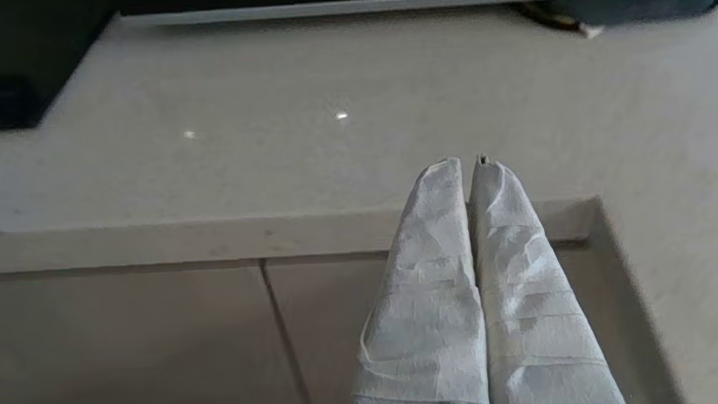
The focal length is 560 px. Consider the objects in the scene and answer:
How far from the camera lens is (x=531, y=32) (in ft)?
1.607

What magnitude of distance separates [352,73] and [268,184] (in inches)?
5.52

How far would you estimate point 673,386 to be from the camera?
257mm

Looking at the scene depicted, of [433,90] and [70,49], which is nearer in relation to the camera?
[433,90]

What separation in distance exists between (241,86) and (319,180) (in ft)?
0.458

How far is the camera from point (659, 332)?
273 millimetres

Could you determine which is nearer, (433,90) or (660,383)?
(660,383)

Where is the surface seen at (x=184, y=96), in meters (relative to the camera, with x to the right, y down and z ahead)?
(-0.139, -0.084, 0.467)

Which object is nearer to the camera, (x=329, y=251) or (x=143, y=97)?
(x=329, y=251)

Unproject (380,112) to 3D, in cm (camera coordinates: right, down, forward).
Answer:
(1.7, -6.7, 42.5)

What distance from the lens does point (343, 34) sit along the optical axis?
514 mm

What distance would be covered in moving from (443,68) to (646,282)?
0.243 m

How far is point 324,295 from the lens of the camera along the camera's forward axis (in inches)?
16.05

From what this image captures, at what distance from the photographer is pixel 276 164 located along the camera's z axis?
0.395 m

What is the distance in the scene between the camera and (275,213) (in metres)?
0.360

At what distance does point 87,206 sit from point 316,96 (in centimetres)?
17.9

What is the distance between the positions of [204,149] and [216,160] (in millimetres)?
17

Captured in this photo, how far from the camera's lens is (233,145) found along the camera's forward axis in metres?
0.415

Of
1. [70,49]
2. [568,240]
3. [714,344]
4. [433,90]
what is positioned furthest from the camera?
[70,49]

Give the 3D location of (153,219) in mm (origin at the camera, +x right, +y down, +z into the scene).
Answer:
(-128, 11, 368)

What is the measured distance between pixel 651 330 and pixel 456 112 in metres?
0.208

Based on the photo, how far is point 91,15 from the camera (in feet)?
1.911

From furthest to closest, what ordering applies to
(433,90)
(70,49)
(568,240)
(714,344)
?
(70,49), (433,90), (568,240), (714,344)
